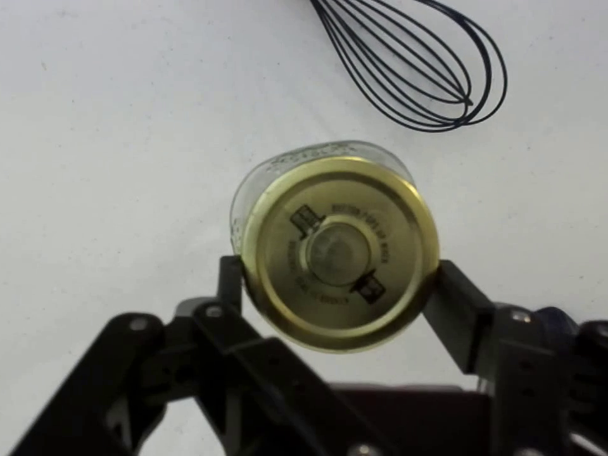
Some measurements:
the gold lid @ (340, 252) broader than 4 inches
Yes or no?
no
